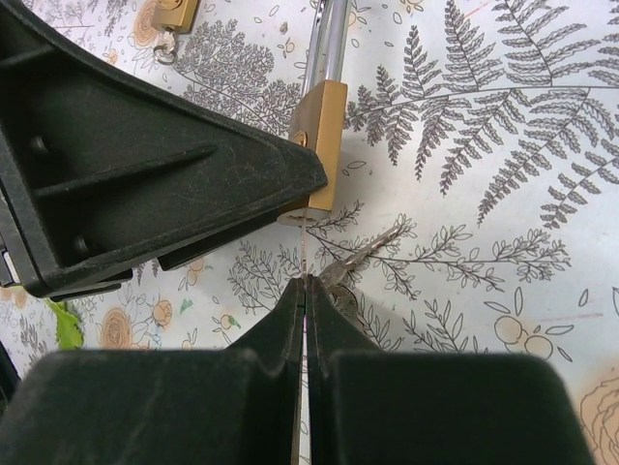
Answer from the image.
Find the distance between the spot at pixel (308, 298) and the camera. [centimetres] 12.0
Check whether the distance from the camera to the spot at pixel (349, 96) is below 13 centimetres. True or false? False
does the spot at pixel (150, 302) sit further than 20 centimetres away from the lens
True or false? True
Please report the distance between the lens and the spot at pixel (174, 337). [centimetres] 23.3
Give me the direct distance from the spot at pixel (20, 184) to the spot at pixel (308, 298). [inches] 3.2
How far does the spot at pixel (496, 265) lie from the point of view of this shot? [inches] 5.4
